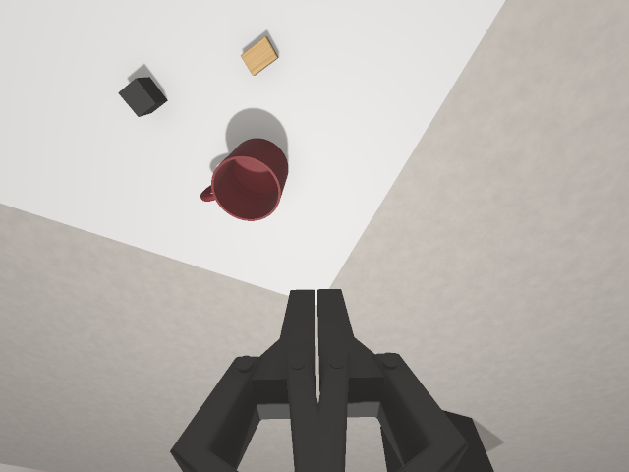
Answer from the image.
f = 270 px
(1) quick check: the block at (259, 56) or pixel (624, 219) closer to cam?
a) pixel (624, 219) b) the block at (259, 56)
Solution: b) the block at (259, 56)
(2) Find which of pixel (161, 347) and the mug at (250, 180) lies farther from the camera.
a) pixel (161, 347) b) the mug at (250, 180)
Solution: a) pixel (161, 347)
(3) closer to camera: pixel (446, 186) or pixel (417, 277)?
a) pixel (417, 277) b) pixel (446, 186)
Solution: b) pixel (446, 186)
